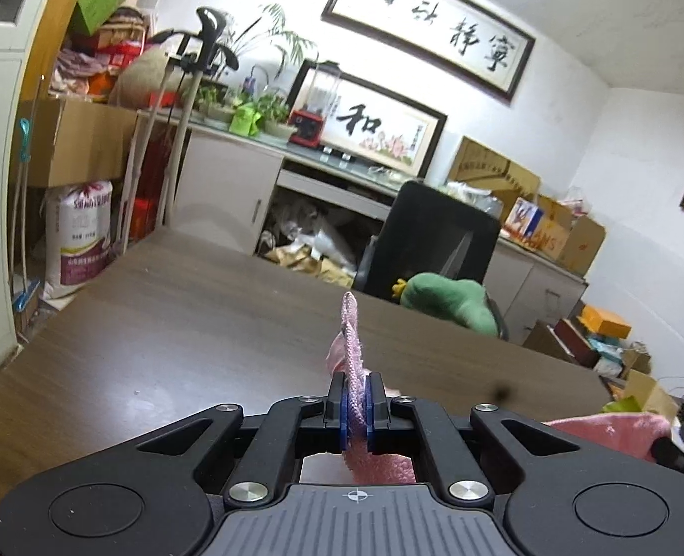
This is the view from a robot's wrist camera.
Less than 0.9 m between the lens and pixel 355,231?
a: Yes
b: No
Answer: b: No
Range to pixel 394,252?
a: 0.5 m
b: 0.8 m
c: 1.4 m
Answer: c: 1.4 m
Quick one: pixel 256,387 or pixel 257,139, which is farther out from the camera?
a: pixel 257,139
b: pixel 256,387
Answer: a: pixel 257,139
